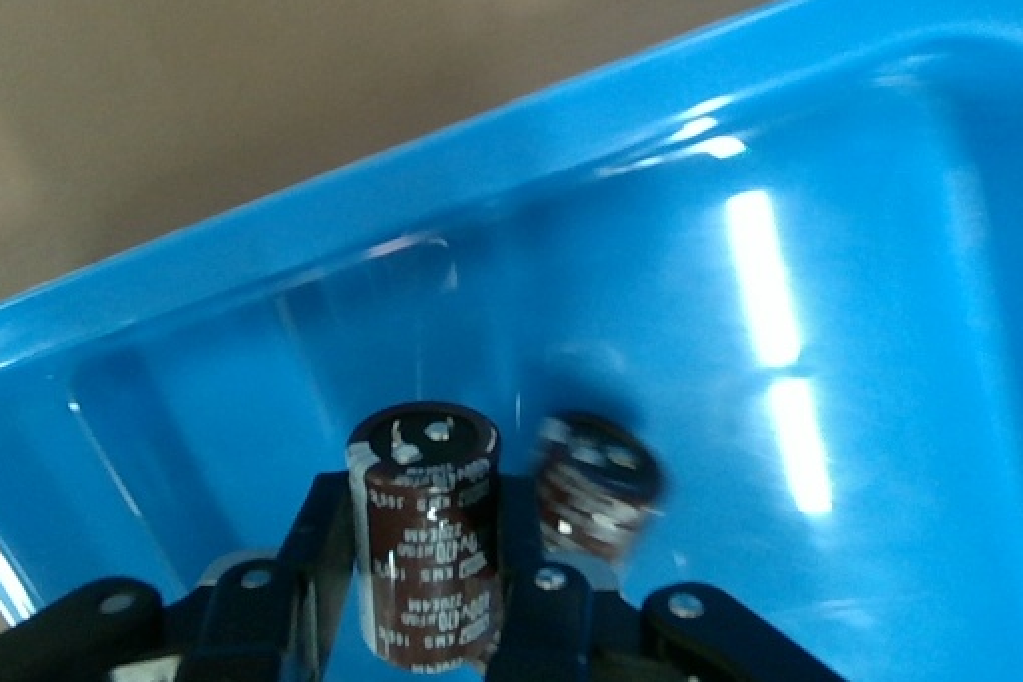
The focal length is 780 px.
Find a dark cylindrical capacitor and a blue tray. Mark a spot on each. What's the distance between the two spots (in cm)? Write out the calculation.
Dark cylindrical capacitor: at (421, 461), depth ≈ 14.2 cm
Blue tray: at (790, 238), depth ≈ 16.4 cm
Gap in the image plane ≈ 8.8 cm
Depth gap = 16.4 - 14.2 = 2.2 cm
Distance = √(gap in the image plane² + depth gap²) = √(8.8² + 2.2²) = 9.1 cm
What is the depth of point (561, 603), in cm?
11.3
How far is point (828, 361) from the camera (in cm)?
17.2
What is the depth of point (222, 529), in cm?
20.9
